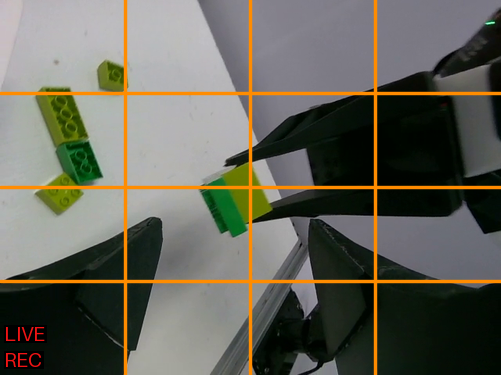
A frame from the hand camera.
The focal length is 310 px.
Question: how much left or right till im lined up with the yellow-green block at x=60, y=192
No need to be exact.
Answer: Left by 195 millimeters

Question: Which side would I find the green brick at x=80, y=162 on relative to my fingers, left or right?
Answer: Left

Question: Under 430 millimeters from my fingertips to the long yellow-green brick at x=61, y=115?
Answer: Yes

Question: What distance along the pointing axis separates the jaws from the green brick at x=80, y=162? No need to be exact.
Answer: 167 millimeters

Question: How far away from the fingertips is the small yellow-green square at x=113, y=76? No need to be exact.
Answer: 363 millimeters

